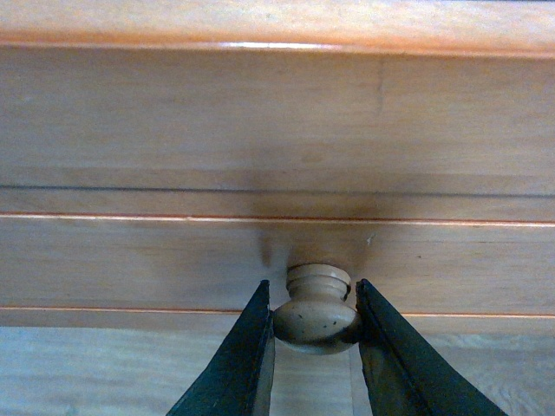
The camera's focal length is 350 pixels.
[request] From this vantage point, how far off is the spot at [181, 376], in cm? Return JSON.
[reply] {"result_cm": 39.3}
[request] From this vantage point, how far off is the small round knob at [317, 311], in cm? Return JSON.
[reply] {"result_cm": 8.2}
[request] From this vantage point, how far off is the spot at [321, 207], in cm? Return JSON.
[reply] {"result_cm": 7.1}
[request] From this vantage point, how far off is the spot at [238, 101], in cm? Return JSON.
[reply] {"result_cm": 5.5}
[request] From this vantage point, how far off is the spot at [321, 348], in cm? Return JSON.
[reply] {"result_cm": 8.5}
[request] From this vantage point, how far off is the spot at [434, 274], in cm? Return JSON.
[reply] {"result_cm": 9.5}
